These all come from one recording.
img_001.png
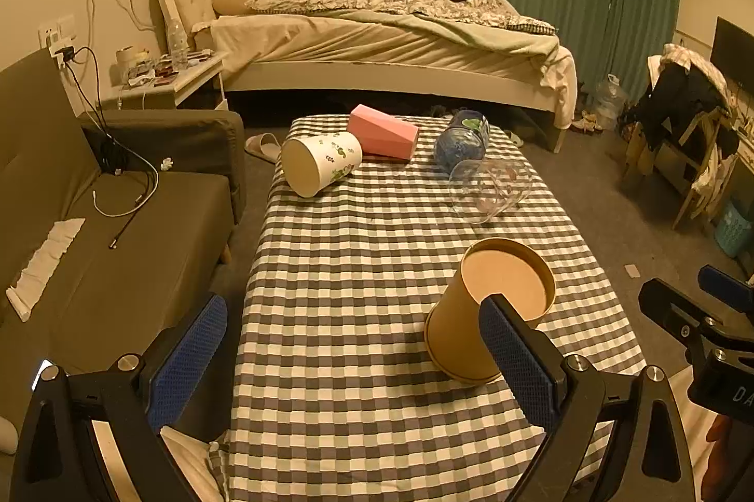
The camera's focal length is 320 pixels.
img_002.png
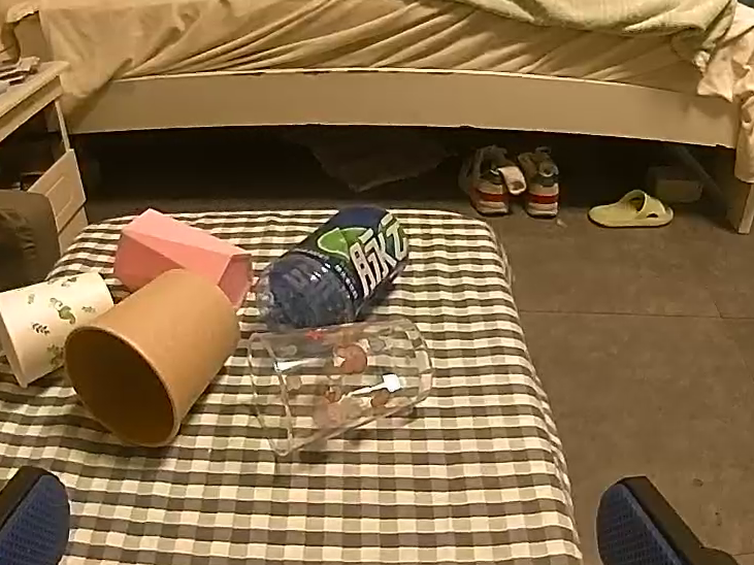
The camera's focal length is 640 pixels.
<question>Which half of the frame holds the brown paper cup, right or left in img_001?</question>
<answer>Right</answer>
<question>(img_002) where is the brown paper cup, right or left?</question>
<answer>Left</answer>
